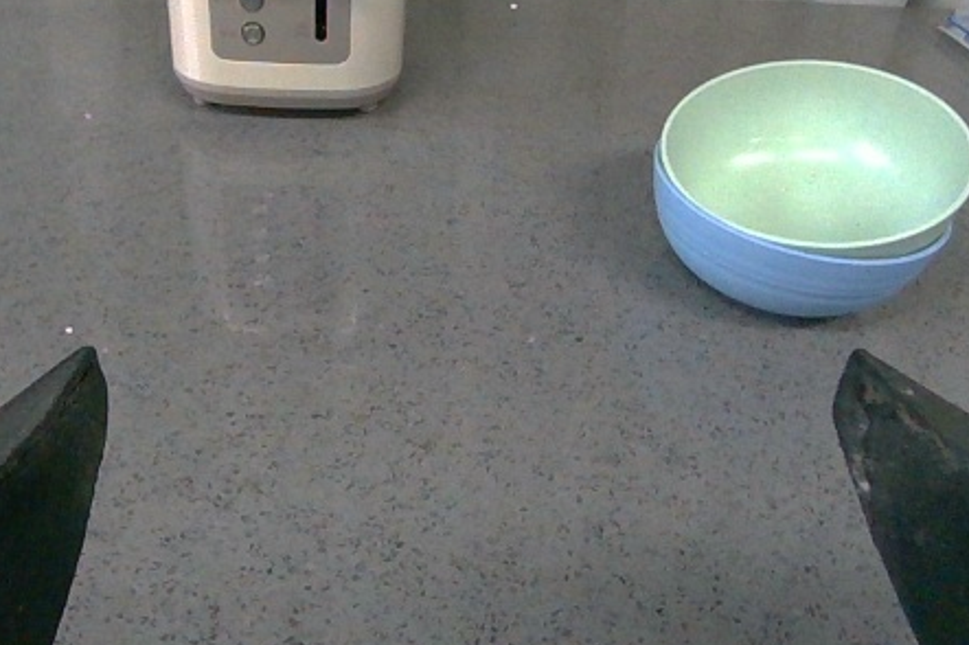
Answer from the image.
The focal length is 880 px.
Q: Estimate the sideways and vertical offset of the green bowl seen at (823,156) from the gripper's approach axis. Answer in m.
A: right: 0.223 m / down: 0.140 m
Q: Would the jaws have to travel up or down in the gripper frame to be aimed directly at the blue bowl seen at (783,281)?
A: down
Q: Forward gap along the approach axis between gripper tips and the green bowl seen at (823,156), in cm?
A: approx. 32.7 cm
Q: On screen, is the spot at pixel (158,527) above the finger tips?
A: no
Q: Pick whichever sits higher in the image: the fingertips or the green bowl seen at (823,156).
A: the green bowl seen at (823,156)
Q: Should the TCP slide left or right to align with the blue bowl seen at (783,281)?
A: right
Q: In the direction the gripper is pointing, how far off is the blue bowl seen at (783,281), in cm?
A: approx. 22.7 cm
